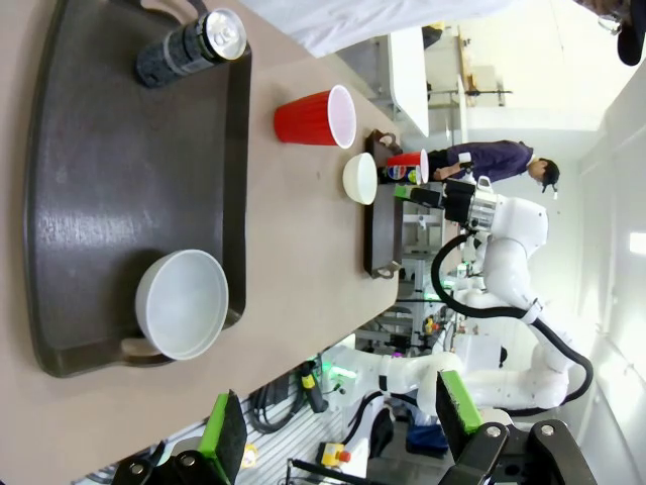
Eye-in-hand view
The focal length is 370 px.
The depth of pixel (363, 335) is 341 cm.
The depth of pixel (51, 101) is 24 cm.
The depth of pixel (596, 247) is 333 cm.
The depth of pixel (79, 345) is 30 cm.
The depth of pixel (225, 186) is 47 cm.
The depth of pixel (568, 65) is 301 cm.
